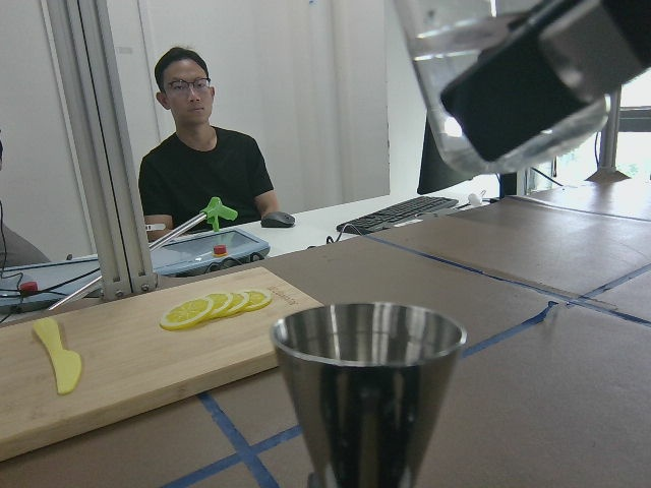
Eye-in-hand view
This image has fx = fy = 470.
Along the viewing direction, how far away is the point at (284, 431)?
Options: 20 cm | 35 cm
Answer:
35 cm
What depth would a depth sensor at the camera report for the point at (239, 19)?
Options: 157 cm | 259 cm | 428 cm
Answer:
259 cm
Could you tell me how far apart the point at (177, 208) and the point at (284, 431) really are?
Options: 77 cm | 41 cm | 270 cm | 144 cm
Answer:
144 cm
